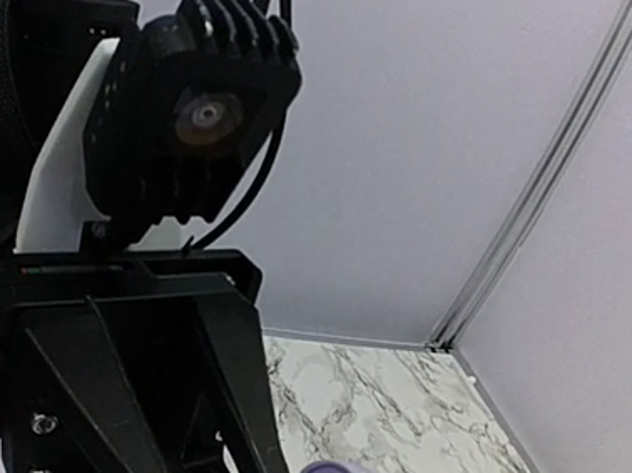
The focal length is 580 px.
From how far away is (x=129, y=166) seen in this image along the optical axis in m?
0.115

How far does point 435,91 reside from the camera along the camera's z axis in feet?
2.278

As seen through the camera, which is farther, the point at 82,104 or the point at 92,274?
the point at 92,274

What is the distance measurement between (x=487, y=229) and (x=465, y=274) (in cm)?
8.4

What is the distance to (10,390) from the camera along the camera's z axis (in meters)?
0.126

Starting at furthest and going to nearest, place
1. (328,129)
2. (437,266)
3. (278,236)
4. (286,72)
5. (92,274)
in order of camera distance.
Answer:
(437,266) → (278,236) → (328,129) → (92,274) → (286,72)

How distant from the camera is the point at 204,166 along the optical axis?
12.2 centimetres

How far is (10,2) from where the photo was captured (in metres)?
0.168

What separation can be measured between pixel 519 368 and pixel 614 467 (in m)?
0.220

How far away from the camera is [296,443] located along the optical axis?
1.914 ft

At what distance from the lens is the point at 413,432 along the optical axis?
67.9 centimetres

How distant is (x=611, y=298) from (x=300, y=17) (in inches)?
20.80

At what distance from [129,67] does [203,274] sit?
0.253 ft

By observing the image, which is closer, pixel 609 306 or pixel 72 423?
pixel 72 423

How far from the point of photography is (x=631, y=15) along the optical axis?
0.711m

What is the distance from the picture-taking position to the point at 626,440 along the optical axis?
0.624 m

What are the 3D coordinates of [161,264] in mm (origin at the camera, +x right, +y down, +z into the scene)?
(-45, 8, 165)

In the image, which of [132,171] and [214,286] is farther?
[214,286]

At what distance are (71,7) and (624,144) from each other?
0.749 meters

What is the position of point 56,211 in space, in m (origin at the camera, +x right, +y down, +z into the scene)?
(-0.068, -0.006, 0.140)

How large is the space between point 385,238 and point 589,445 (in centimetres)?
40.2

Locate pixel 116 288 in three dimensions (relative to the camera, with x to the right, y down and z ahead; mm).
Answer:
(-51, 14, 142)

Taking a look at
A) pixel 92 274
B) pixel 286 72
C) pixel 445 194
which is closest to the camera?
pixel 286 72
